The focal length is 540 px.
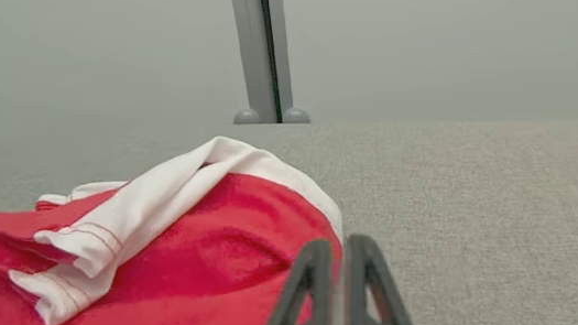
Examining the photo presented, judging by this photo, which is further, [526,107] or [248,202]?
[526,107]

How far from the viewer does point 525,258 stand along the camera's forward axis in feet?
0.869

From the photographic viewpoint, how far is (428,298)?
0.804ft

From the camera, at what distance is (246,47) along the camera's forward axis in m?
0.786

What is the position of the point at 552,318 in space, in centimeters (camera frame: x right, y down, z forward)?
(11.5, 6.9, 22.8)

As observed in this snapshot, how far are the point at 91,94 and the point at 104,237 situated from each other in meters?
0.688

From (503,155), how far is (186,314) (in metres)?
0.261

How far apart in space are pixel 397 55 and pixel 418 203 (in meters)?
0.478

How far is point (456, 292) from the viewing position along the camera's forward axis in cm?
24.6

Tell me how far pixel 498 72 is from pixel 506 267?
552mm

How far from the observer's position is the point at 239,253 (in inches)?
8.67

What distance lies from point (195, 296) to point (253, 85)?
2.045ft

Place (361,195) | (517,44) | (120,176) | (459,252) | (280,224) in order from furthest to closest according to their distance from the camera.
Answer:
1. (517,44)
2. (120,176)
3. (361,195)
4. (459,252)
5. (280,224)

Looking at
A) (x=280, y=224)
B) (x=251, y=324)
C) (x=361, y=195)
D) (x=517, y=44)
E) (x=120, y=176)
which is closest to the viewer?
(x=251, y=324)

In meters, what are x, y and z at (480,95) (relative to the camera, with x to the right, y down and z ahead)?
(0.272, -0.095, 0.770)

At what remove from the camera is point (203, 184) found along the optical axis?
24.3 cm

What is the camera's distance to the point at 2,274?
0.214 m

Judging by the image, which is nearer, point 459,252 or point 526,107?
point 459,252

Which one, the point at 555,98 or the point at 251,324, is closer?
the point at 251,324

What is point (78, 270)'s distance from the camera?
20.6 centimetres

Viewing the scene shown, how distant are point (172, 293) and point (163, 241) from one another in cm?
2.3

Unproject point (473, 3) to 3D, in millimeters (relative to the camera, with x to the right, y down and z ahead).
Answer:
(240, -205, 712)

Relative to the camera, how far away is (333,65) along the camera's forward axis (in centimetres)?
78.1
